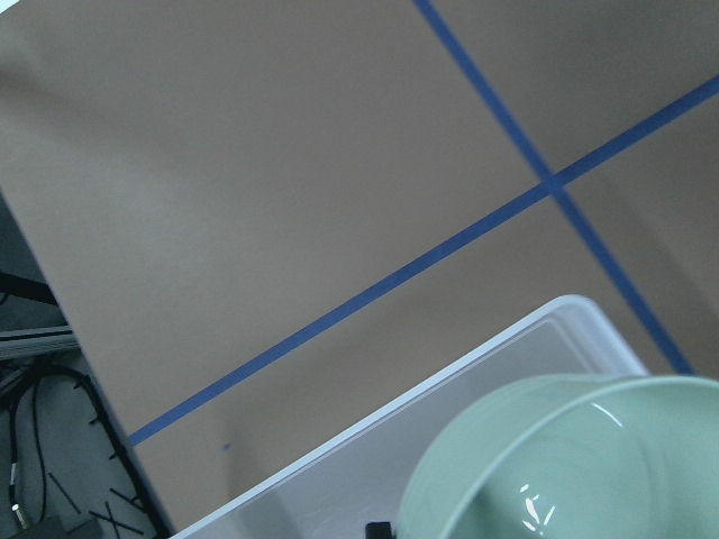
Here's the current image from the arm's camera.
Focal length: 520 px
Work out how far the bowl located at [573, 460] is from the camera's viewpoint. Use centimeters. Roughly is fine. 19 cm.
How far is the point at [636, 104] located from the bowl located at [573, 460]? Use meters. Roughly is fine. 0.25 m.
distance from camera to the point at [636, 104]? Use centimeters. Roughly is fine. 34 cm.
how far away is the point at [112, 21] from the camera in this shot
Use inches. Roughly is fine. 17 in.
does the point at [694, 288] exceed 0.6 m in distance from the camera No.
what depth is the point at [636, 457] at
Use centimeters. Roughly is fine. 19 cm.
